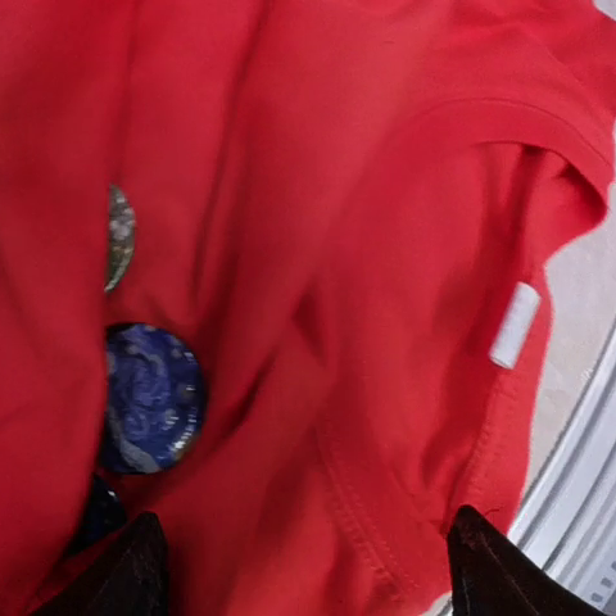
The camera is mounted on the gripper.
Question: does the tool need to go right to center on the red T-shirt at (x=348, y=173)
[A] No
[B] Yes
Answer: B

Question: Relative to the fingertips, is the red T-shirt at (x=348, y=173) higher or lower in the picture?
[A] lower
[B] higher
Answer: B

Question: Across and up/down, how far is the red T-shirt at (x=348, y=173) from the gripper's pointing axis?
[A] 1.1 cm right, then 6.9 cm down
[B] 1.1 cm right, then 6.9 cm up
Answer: B

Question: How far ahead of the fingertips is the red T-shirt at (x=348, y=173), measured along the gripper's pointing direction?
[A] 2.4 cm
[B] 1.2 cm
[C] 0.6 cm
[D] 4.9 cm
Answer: D

